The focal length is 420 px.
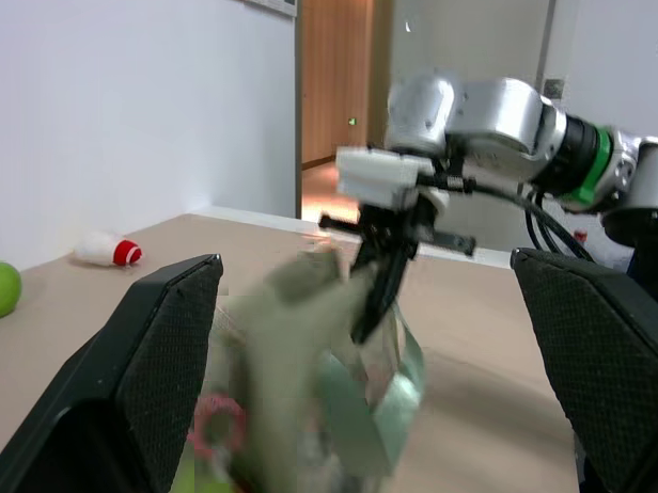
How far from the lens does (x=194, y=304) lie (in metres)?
0.086

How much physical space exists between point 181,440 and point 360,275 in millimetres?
199

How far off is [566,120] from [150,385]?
0.324 meters

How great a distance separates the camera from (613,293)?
0.068 m

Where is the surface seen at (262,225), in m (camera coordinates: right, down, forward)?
(-0.138, -0.045, 0.875)

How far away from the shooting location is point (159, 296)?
7.3 cm

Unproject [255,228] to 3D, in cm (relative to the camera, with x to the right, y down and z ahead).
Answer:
(-14.8, -3.7, 85.7)

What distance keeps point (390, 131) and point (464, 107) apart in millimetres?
53

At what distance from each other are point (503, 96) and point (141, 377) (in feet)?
0.936

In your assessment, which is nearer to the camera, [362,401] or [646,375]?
[646,375]

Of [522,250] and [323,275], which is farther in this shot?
[323,275]

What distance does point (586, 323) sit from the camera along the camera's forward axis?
0.073 meters

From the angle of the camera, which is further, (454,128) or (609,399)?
(454,128)

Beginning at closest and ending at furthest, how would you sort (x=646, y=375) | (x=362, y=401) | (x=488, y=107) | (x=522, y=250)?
(x=646, y=375), (x=522, y=250), (x=362, y=401), (x=488, y=107)

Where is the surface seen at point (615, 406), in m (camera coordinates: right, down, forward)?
(0.046, 0.026, 0.066)

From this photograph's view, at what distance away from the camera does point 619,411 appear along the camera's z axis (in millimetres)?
65

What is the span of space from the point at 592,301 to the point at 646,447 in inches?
0.91

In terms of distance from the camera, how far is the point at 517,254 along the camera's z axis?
0.105 m

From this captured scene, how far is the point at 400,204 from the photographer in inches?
10.80

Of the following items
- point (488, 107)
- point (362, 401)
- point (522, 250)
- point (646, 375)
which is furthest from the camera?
point (488, 107)

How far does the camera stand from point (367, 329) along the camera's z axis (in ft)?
0.842

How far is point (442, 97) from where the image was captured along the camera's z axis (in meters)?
0.289
